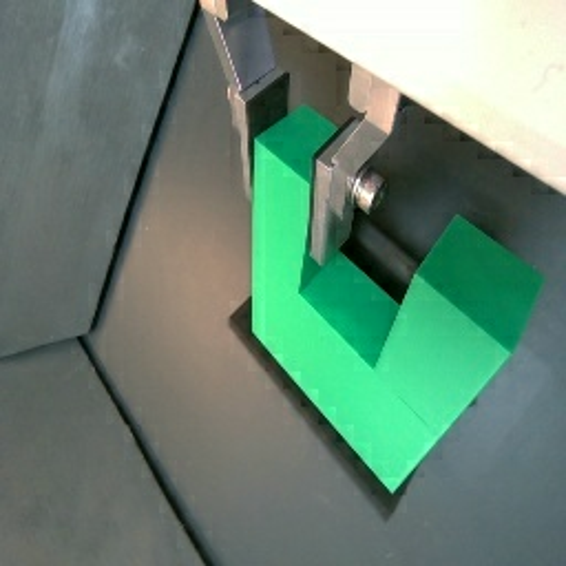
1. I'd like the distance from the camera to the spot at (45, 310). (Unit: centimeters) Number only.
32.6
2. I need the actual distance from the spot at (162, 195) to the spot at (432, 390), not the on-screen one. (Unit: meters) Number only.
0.247
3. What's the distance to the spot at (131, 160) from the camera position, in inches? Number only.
11.5
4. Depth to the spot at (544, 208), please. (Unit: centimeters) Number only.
16.4
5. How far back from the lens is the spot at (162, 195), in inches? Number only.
11.6
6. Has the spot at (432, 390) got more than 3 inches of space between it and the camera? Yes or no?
yes
